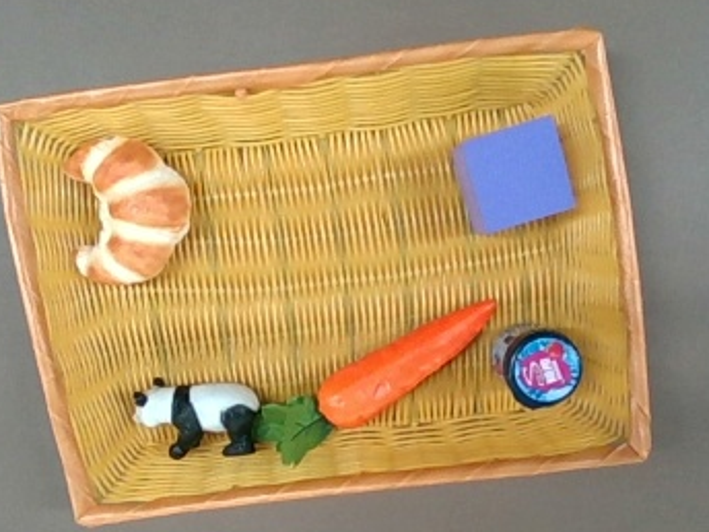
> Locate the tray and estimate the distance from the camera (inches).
column 326, row 256, 23 inches
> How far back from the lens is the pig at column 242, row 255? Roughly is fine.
I can't tell, because I don't see any pig.
